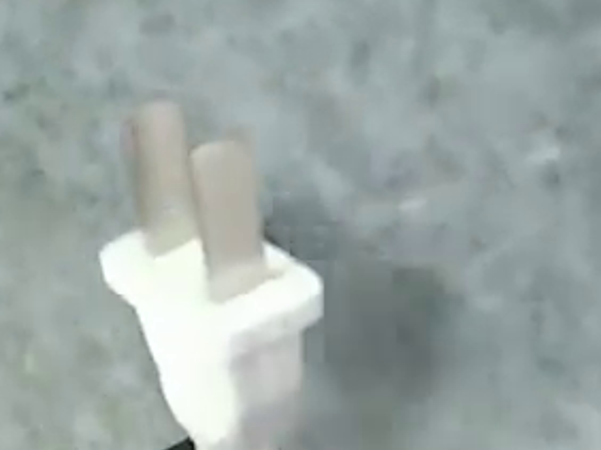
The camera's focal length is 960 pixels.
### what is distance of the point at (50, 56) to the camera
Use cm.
12.0 cm

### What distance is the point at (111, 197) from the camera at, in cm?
12.6 cm

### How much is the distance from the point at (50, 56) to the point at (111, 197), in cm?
1.9 cm

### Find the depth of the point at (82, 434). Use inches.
5.9 in

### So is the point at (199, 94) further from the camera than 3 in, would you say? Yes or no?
yes

